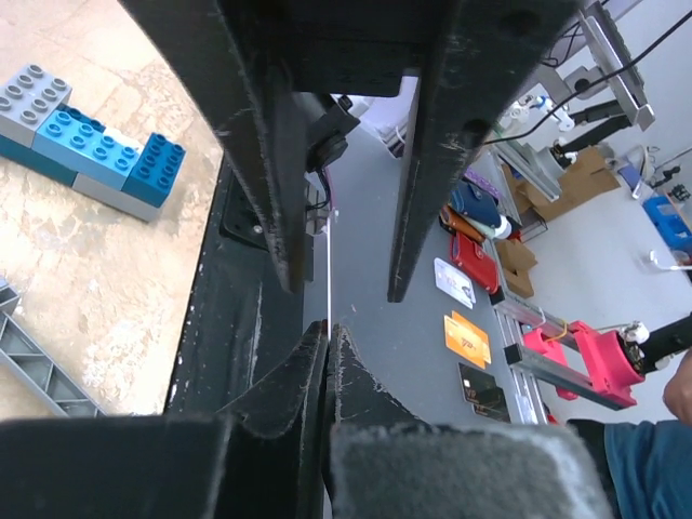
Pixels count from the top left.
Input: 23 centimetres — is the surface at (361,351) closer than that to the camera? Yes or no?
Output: No
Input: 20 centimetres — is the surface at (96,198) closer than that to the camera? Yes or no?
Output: No
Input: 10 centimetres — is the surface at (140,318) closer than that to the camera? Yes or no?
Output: No
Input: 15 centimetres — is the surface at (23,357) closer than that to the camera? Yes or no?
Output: No
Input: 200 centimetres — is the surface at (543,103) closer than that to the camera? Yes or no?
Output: Yes
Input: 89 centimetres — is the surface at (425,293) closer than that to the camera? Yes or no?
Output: Yes
